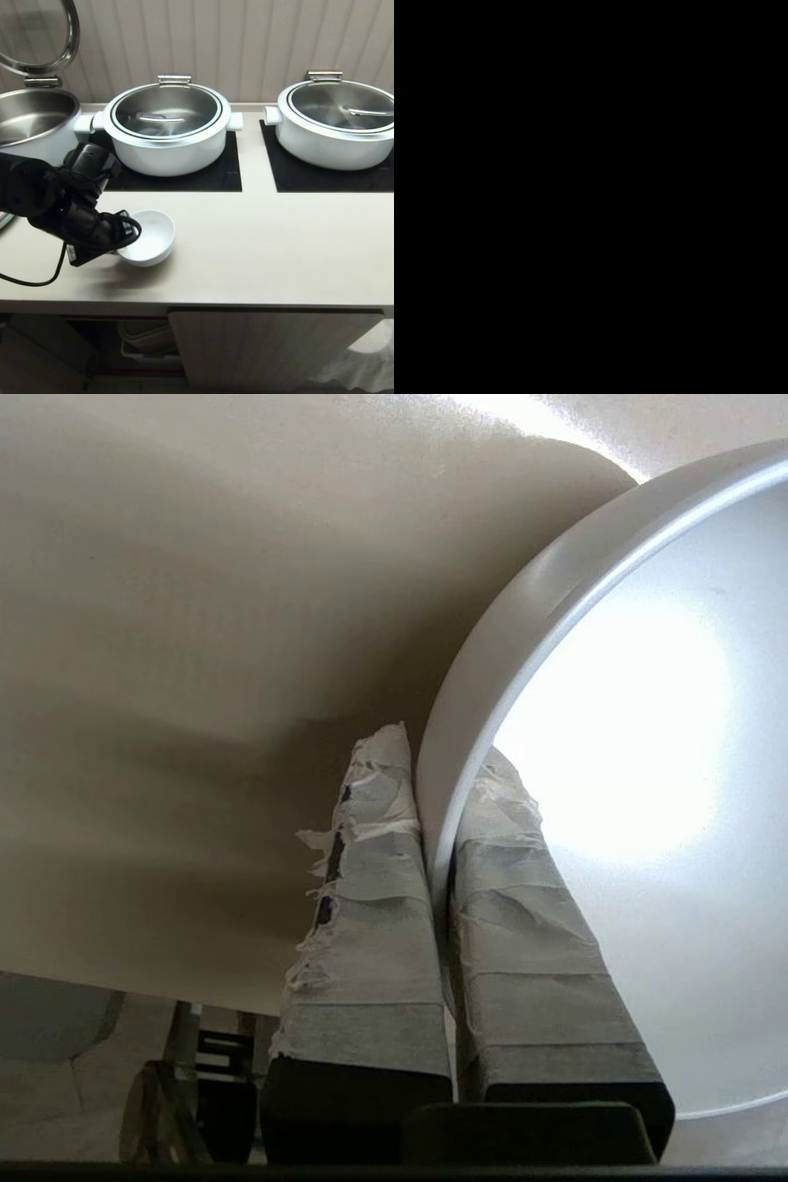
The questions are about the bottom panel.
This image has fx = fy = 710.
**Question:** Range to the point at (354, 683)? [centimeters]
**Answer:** Estimated at 15.7 centimeters.

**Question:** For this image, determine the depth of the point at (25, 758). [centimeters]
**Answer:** It's 14.5 centimeters away.

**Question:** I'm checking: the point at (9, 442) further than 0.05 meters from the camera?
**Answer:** yep

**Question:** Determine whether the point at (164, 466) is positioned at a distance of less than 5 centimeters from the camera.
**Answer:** nope

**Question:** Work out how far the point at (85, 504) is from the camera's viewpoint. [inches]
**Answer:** It's roughly 5.0 inches from the lens.

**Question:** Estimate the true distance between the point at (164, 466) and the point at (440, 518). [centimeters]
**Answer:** roughly 5.4 centimeters

